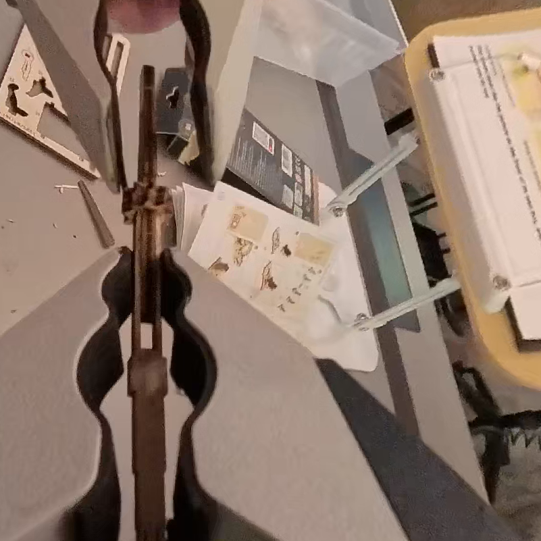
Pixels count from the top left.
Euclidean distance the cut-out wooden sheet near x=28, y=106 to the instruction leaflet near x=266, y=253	8.9 inches
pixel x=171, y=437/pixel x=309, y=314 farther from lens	Pixel x=309, y=314
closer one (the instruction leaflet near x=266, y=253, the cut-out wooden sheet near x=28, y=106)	The cut-out wooden sheet
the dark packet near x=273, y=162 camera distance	22.1 inches
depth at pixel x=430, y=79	20.2 inches
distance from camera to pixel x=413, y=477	3.1 inches
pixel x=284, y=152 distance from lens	23.2 inches
